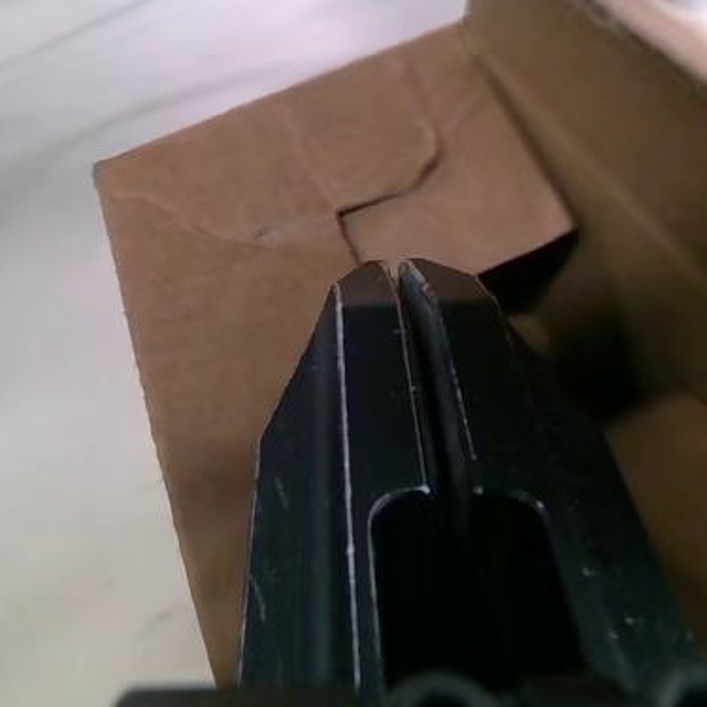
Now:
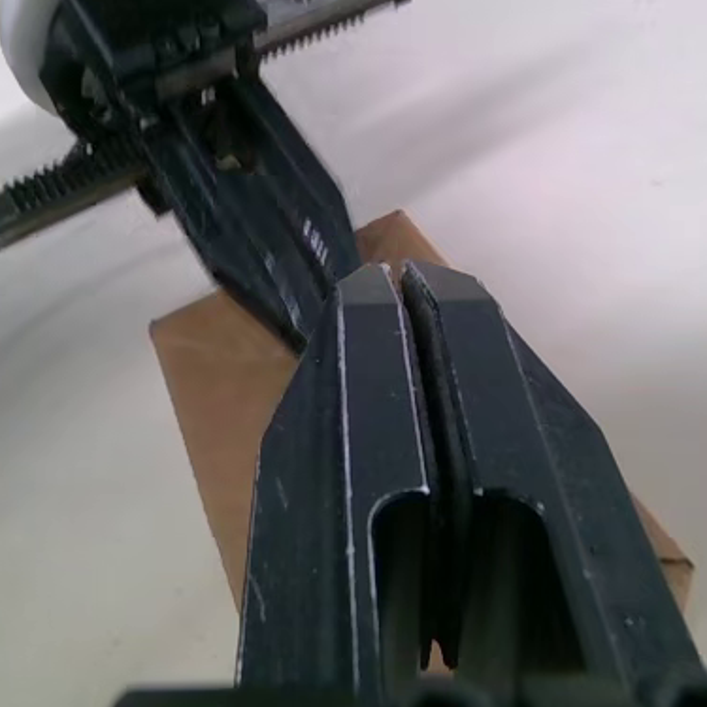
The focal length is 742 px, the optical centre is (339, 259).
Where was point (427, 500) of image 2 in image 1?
on the gripper
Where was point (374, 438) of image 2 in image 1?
on the gripper
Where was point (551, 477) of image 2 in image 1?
on the gripper
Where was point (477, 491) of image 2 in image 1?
on the gripper
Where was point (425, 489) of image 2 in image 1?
on the gripper
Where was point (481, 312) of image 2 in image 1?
on the gripper
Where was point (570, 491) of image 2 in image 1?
on the gripper
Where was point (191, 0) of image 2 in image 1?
out of view
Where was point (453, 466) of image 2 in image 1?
on the gripper
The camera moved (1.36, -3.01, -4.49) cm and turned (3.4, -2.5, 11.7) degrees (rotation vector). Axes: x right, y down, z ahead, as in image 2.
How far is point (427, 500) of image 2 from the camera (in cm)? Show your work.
Match in image 1: it moves with the camera, so can't triangulate
Depth ~ 6.0 cm
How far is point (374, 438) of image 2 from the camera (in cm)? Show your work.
Match in image 1: it moves with the camera, so can't triangulate
Depth ~ 6.2 cm
